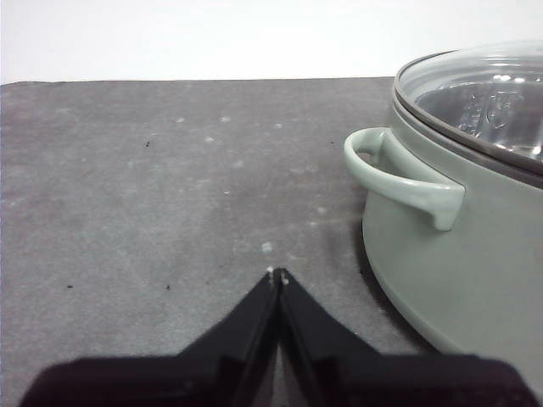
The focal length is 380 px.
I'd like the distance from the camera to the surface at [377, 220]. 248 millimeters
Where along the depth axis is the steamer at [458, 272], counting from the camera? 187 millimeters
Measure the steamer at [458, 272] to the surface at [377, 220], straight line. 69 millimeters
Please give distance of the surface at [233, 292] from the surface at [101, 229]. 147 millimeters
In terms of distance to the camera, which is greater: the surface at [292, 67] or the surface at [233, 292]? the surface at [292, 67]
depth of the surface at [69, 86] 700 millimeters
